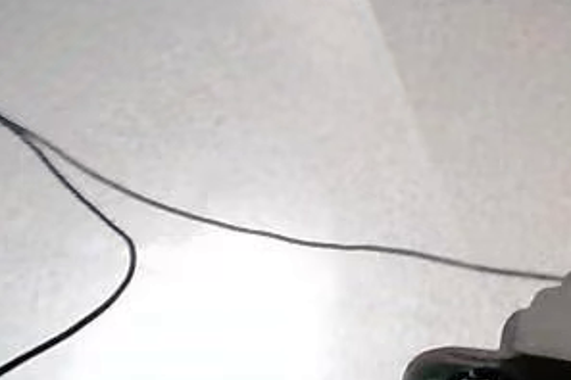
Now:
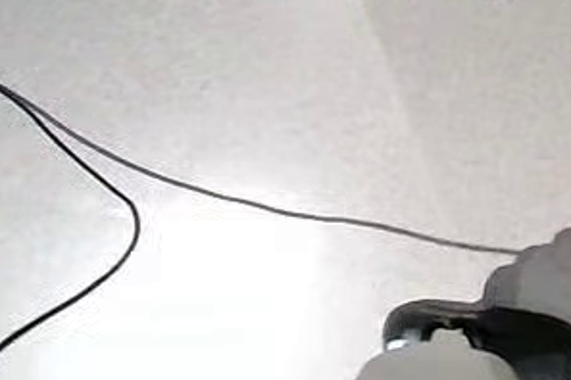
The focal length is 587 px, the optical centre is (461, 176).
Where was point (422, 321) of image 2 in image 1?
[445, 370]
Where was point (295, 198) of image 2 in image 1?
[310, 240]
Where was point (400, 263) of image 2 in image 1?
[420, 307]
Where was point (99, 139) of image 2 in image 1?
[109, 177]
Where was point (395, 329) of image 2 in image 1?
[417, 379]
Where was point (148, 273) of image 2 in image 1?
[157, 317]
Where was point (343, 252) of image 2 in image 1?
[360, 294]
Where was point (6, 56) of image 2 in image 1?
[18, 92]
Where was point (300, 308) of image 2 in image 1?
[315, 354]
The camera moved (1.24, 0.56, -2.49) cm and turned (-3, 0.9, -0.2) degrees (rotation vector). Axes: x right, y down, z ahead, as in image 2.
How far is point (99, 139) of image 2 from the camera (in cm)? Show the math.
In image 1: (109, 177)
Lens distortion: small
Corrected for the turn = (109, 177) rotated by (3, -0.9, 0.2) degrees = (96, 145)
Disparity in y = 145 - 139 = 6 px, too small to triangulate
Depth by eye ≈ 56.2 cm
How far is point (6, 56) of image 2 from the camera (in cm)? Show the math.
In image 1: (18, 92)
Lens distortion: too large to triangulate
Depth by eye ≈ 57.2 cm
